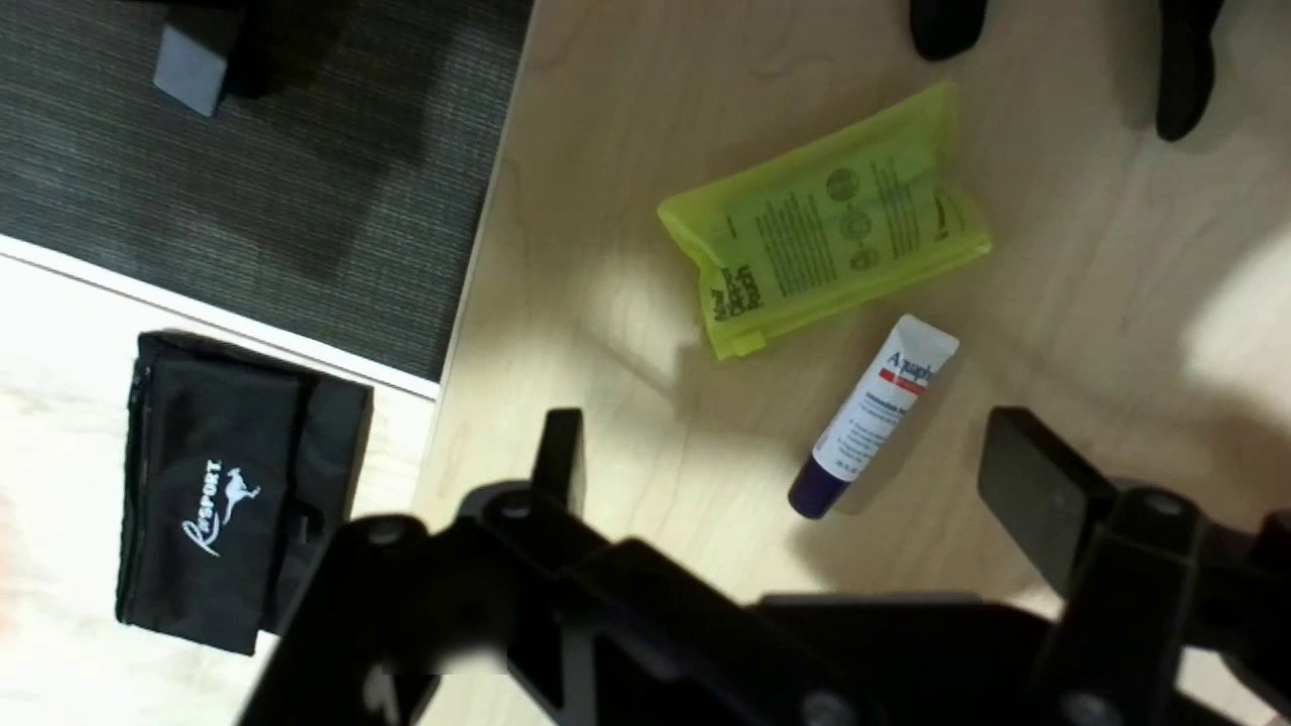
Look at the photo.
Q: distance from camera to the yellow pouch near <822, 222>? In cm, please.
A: 23.2 cm from the camera.
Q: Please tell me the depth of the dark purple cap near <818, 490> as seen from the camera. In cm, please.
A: 27.4 cm, roughly.
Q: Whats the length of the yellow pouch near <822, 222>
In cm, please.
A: Best guess, 8.3 cm.
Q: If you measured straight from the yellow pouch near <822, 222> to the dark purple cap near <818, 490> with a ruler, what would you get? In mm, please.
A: Straight line: 101 mm.
